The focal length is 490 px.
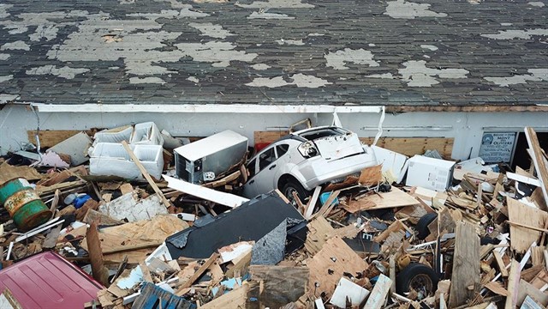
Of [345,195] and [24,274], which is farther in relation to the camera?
[345,195]

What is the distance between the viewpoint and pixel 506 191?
1162 cm

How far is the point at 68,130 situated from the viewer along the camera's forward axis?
42.1 ft

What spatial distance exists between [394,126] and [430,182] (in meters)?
1.85

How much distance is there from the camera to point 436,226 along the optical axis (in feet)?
30.4

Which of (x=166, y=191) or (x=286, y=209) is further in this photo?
(x=166, y=191)

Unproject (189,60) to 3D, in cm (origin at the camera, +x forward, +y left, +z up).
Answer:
(1377, 237, 263)

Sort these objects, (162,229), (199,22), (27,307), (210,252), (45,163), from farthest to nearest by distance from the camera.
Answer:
(199,22) > (45,163) > (162,229) > (210,252) > (27,307)

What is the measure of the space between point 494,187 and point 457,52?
4557 mm

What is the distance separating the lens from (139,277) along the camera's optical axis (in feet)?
25.3

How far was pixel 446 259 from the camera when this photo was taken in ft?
28.1

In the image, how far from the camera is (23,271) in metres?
7.34

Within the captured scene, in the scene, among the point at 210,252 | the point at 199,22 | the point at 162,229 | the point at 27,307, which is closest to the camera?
the point at 27,307

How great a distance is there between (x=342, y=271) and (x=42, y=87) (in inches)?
361

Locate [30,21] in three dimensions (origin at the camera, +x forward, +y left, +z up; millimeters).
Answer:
(15359, 7638, 4148)

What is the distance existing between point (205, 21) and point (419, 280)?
35.9ft

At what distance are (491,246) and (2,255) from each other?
8.92 metres

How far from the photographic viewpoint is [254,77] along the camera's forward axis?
13188 mm

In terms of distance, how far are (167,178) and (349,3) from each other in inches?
367

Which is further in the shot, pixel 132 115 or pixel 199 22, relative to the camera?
pixel 199 22

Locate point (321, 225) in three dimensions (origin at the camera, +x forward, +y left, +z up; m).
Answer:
(9.30, -0.90, -1.34)

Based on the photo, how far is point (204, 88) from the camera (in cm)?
1277

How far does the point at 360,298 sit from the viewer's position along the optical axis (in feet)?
24.5
